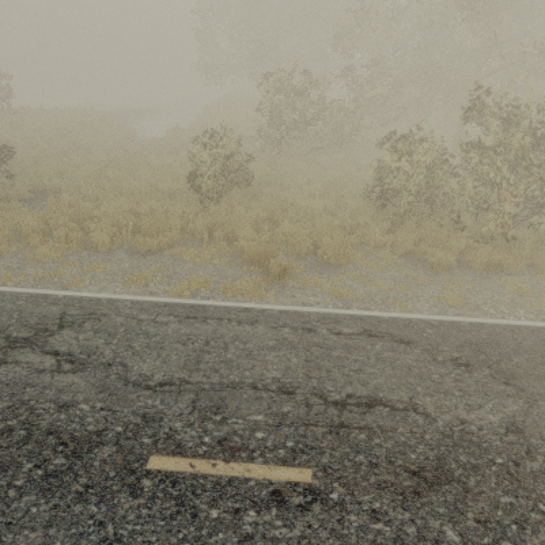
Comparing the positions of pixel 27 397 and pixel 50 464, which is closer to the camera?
pixel 50 464

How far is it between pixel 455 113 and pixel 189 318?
69.2 ft

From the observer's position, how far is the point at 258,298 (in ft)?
27.0

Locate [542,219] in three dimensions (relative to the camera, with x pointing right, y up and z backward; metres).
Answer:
(6.15, 1.15, -10.14)

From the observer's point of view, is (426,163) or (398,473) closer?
(398,473)

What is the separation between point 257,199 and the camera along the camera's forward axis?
13368 millimetres

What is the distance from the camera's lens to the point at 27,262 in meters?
9.37

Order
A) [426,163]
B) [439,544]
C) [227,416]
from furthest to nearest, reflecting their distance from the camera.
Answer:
[426,163], [227,416], [439,544]

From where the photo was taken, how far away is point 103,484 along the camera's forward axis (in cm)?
422

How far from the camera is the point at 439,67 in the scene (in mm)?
20275

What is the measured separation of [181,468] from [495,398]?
161 inches

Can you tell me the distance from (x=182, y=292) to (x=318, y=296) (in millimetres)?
2603

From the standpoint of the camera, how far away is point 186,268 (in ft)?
30.7

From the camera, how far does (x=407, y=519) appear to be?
399cm

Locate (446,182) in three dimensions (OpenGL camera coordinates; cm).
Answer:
(430, 215, -1110)

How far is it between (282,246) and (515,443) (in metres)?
6.55

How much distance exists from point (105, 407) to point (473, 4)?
59.7 ft

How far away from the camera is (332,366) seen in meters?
6.14

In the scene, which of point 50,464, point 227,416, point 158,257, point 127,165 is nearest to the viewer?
point 50,464

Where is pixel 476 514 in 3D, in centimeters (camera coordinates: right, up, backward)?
(200, -239, -406)

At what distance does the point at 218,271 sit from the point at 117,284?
205 centimetres

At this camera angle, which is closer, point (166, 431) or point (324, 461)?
point (324, 461)
